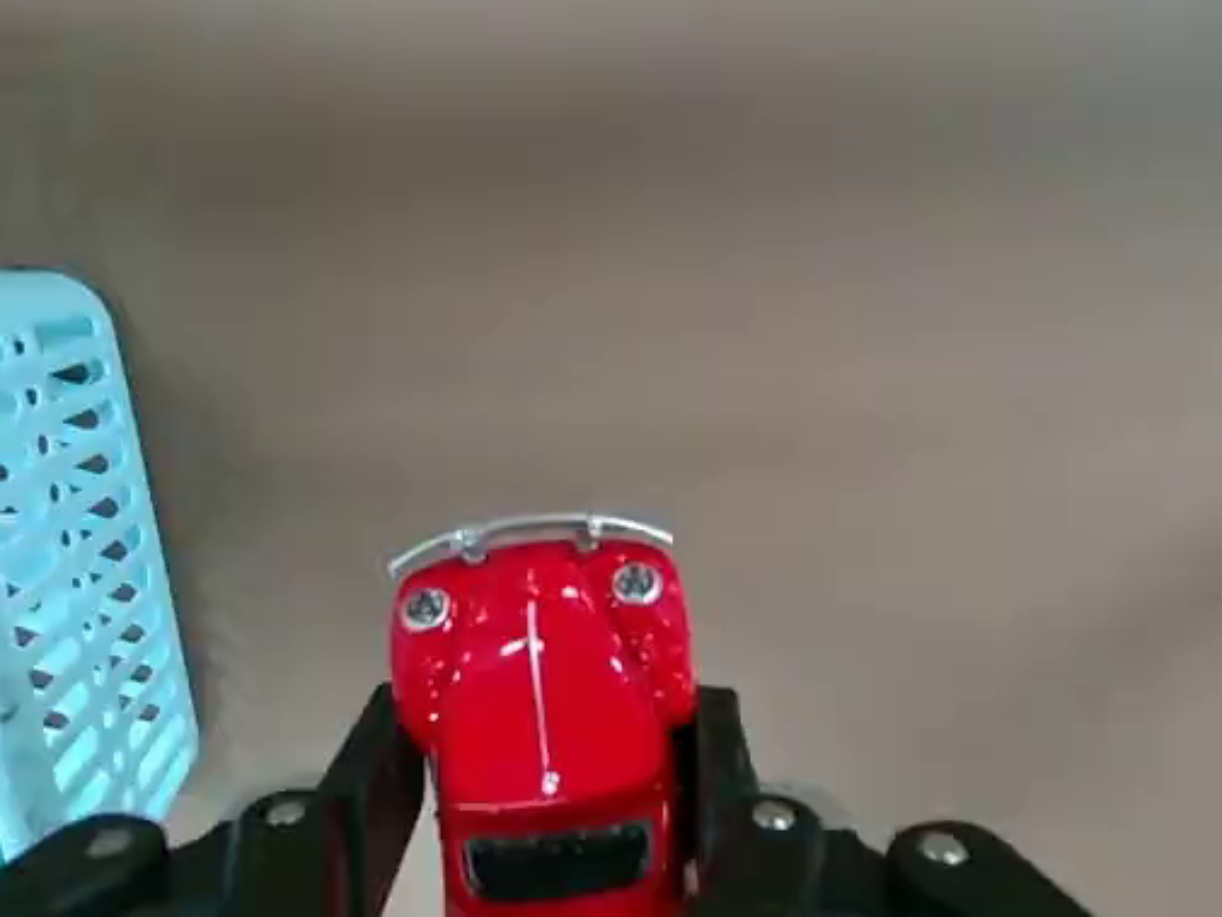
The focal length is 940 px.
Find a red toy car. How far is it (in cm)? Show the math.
Location: (543, 681)
Opposite edges: (427, 754), (671, 754)
Apparent size = 671 − 427 = 244 px
Actual size ≈ 3.4 cm
Depth = focal length × actual size / apparent size = 940 × 3.4 / 244 = 13.1 cm
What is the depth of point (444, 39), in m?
0.40
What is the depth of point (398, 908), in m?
0.50
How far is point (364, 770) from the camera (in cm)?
12.0
